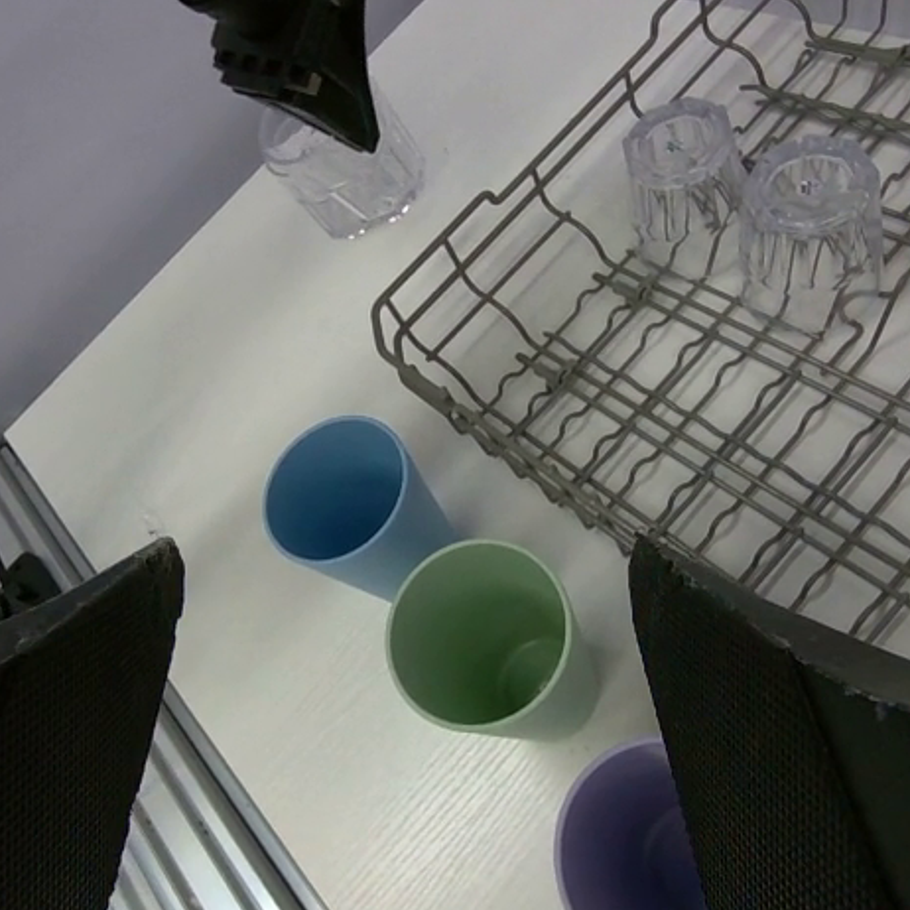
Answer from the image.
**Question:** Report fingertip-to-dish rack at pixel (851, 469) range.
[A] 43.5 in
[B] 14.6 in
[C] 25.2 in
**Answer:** B

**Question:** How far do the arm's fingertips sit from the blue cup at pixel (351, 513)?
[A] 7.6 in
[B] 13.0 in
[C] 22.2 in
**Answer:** B

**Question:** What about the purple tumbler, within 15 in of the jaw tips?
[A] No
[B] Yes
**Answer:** B

